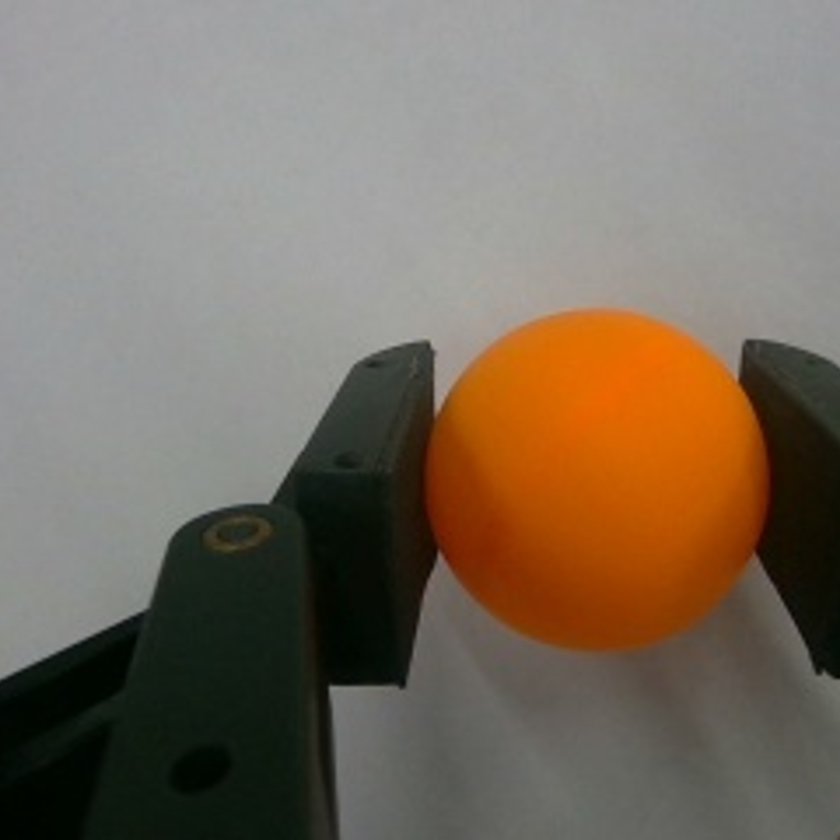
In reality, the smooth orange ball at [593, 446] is 1.6 in wide.
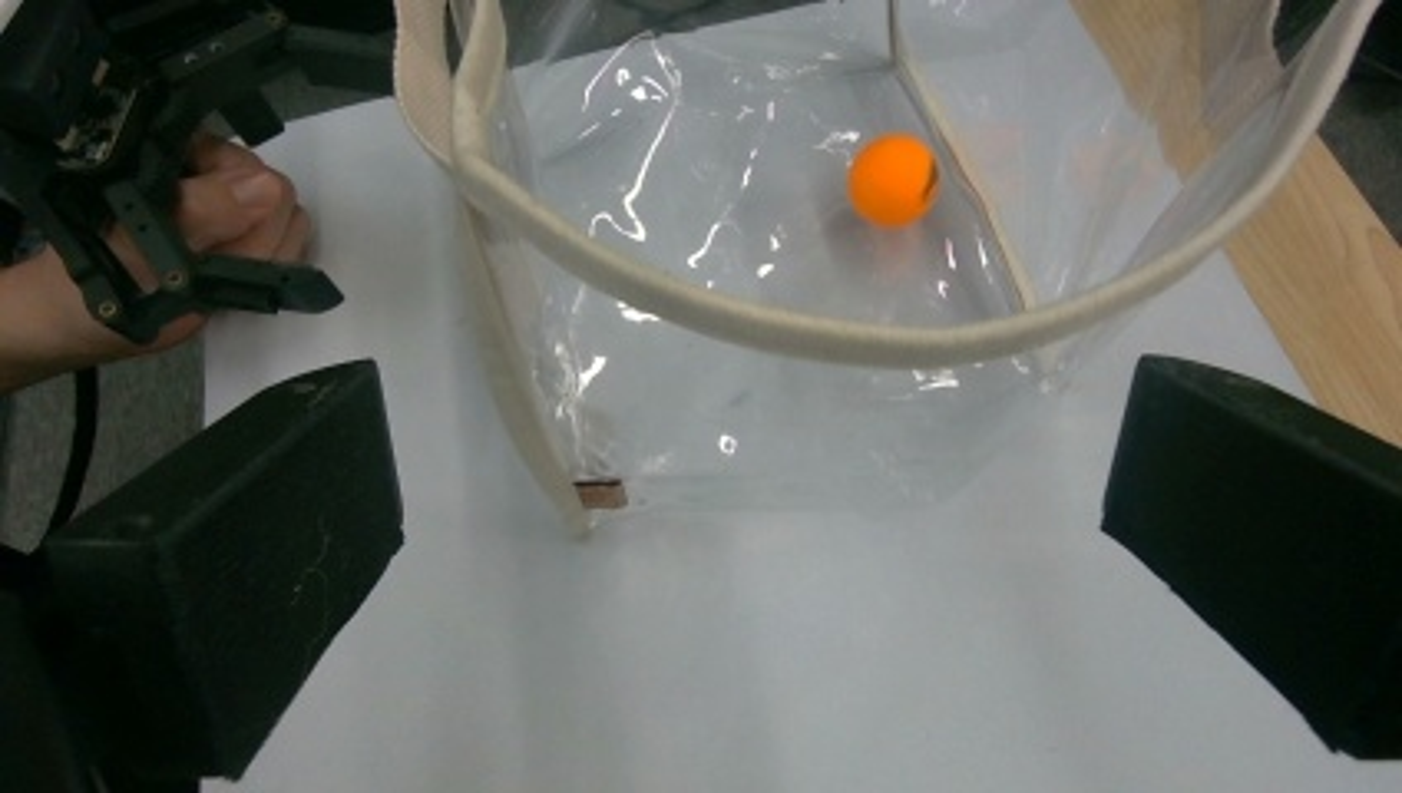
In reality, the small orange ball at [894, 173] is 1.6 in wide.
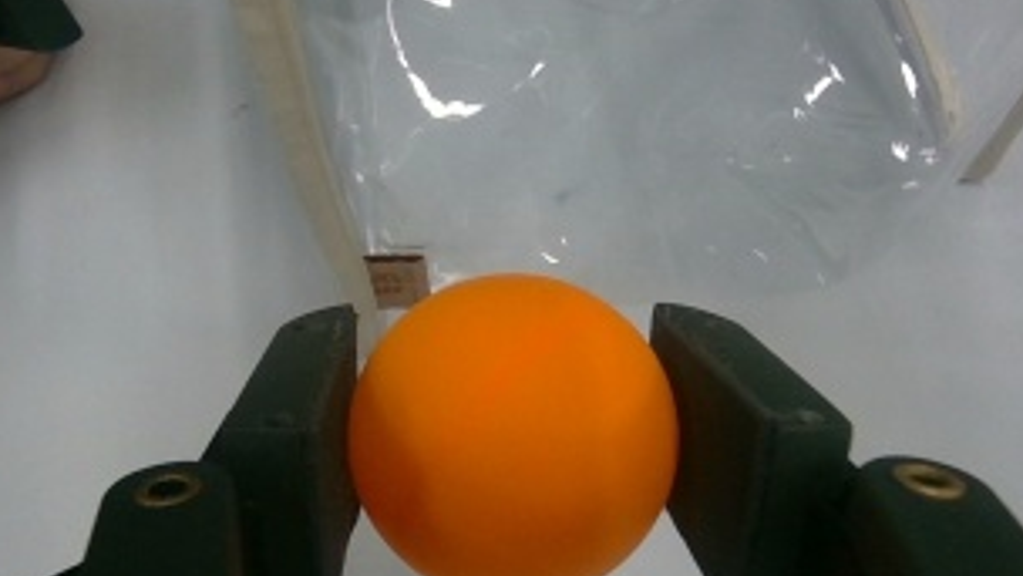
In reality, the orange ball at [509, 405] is 1.6 in wide.
